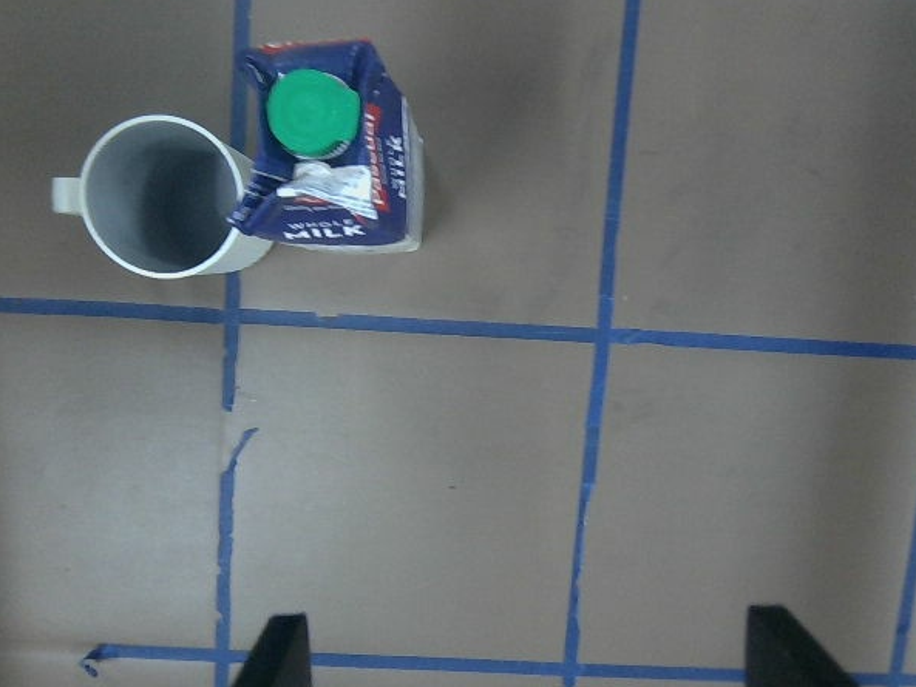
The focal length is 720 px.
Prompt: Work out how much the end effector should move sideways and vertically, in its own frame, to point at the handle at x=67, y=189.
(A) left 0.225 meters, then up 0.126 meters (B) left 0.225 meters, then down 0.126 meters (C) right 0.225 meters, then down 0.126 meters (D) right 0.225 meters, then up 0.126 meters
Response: A

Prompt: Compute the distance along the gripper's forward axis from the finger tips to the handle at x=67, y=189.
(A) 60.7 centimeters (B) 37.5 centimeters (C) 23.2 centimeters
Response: C

